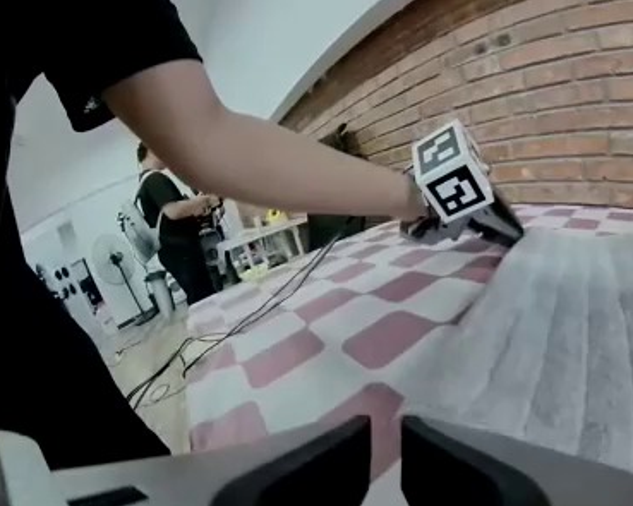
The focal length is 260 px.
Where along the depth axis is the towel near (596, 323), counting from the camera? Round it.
Approx. 12 cm.

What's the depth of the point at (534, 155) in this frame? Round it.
Approx. 50 cm.

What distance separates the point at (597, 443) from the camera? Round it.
Approx. 6 cm.

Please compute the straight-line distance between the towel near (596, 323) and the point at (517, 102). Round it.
Approx. 65 cm.

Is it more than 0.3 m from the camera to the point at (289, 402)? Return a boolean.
False

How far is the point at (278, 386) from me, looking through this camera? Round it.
Approx. 22 cm.

